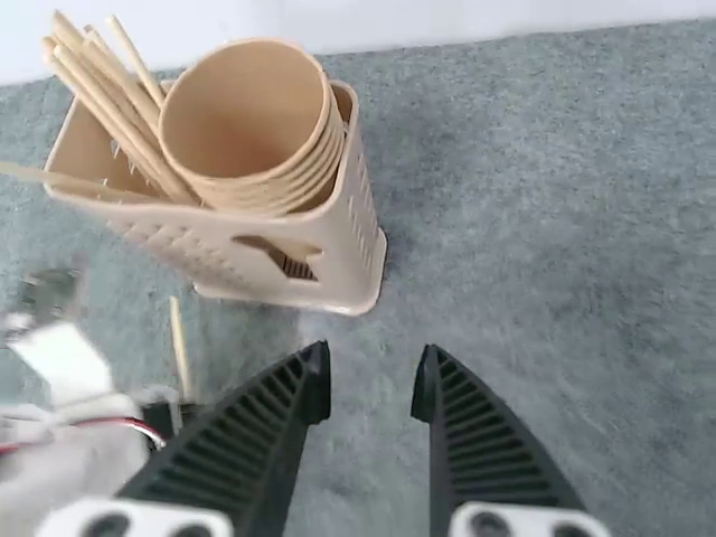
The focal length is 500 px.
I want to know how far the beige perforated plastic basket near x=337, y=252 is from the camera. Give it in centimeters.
Approx. 26.9 centimeters.
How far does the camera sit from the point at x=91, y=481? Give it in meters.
Approx. 0.216 meters.
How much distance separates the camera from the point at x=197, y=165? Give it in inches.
Approx. 9.3 inches.
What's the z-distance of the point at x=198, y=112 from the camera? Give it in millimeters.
Approx. 235 millimeters.
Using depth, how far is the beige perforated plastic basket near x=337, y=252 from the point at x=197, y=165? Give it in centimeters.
Approx. 8.1 centimeters.
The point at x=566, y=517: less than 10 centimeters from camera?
Yep.
